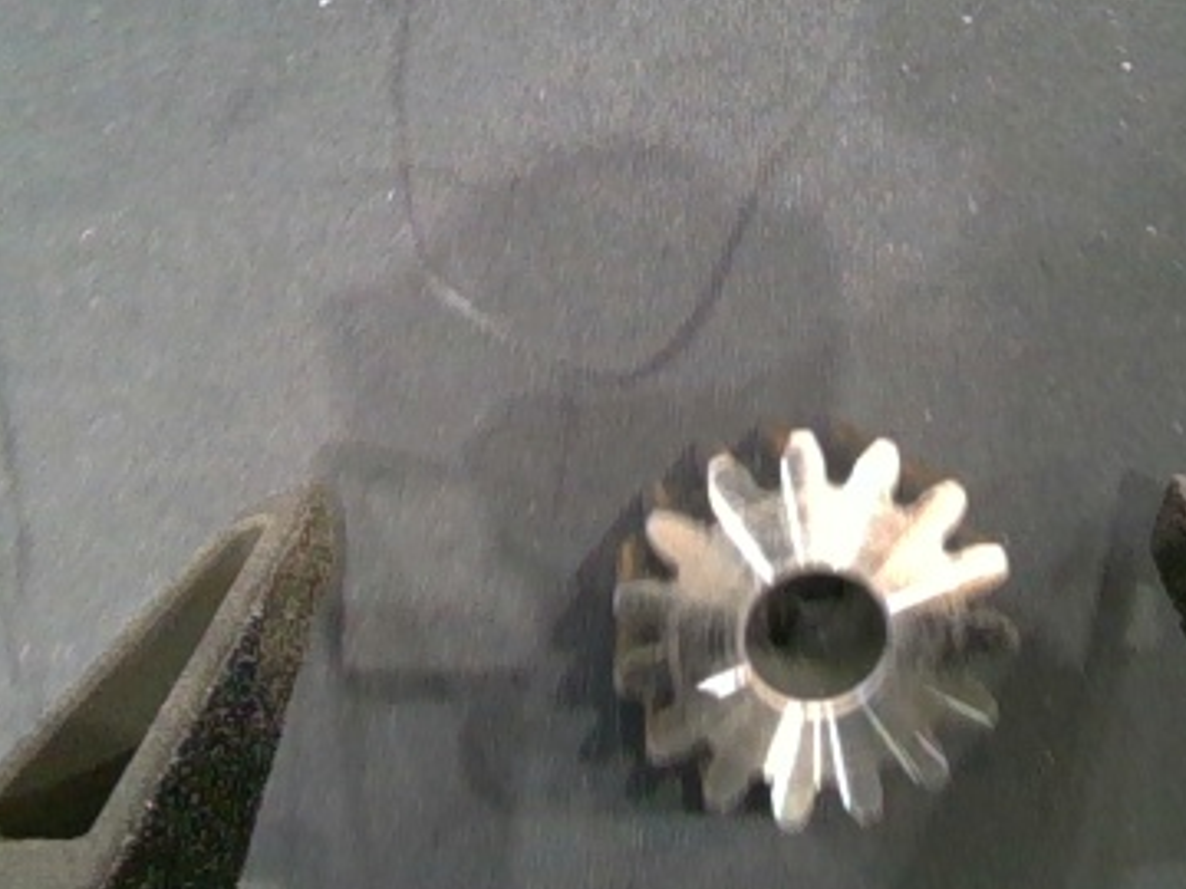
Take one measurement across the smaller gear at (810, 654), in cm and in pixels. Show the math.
Physical span ≈ 4.1 cm
Endpoints: (810, 432), (810, 818)
Span in the image = 818 - 432 = 386 px
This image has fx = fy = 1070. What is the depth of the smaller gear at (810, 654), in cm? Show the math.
Depth = focal length × physical span / span in the image = 1070 × 4.1 / 386 = 11.4 cm
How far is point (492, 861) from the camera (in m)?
0.14
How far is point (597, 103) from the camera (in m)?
0.12
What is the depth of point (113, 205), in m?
0.12
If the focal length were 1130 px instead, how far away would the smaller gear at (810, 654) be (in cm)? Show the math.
Depth = focal length × physical span / span in the image = 1130 × 4.1 / 386 = 12.0 cm
